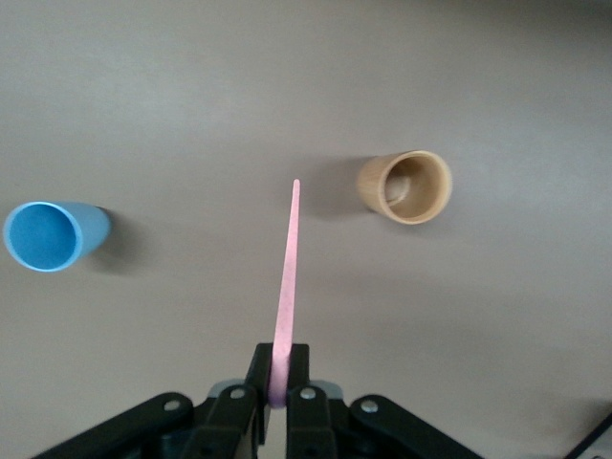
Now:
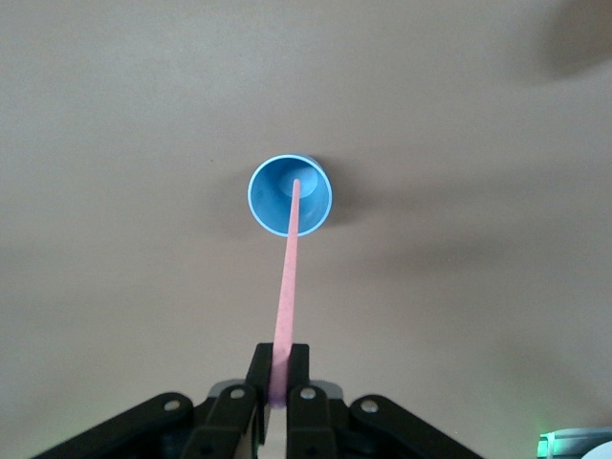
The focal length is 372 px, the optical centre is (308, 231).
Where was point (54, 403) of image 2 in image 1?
out of view
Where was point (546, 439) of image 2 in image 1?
out of view
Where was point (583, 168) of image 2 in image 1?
[321, 289]
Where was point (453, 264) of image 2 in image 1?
[207, 337]
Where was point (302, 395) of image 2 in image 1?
on the gripper
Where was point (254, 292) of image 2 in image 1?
[21, 312]
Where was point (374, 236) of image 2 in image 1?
[144, 294]
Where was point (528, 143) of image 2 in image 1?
[283, 257]
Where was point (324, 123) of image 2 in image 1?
[125, 189]
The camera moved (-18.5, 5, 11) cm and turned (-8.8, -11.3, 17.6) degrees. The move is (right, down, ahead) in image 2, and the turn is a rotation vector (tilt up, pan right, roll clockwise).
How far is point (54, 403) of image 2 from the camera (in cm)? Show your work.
In image 1: out of view, so can't triangulate
Estimated depth ~ 57.5 cm
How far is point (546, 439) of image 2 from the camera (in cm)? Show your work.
In image 1: out of view, so can't triangulate
Estimated depth ~ 55.7 cm
